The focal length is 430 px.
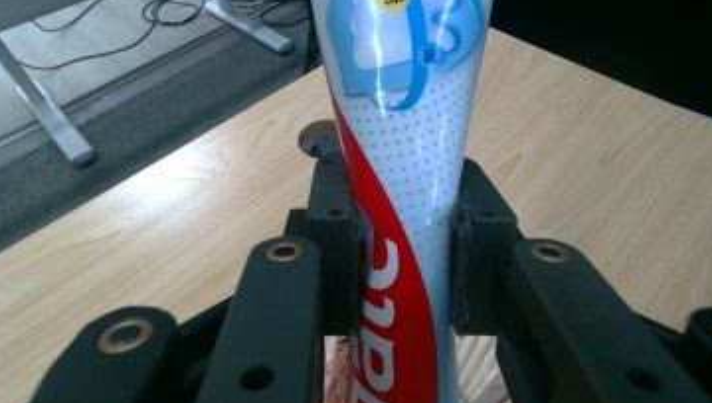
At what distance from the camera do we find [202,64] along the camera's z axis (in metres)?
1.493

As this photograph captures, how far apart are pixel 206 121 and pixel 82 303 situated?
43.96 inches

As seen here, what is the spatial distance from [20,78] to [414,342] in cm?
161.6

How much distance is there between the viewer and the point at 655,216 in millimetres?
309

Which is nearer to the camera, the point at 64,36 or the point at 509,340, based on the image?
the point at 509,340

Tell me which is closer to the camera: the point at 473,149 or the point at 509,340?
the point at 509,340

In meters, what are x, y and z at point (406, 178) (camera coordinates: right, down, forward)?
(0.010, -0.004, 0.084)

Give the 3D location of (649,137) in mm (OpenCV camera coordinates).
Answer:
(252, -55, 358)

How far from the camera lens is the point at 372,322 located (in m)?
0.088

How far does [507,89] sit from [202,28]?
1.526m

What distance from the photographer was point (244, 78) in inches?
56.84

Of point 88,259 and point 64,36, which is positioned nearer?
point 88,259

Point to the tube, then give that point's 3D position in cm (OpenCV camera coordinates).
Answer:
[402,155], at (0.9, -0.9, 8.3)

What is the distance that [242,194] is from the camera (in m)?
0.339

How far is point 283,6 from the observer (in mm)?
1686

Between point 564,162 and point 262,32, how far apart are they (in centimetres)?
143.5

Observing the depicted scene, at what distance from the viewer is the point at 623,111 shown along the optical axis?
0.379 metres

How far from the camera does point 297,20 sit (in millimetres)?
1624
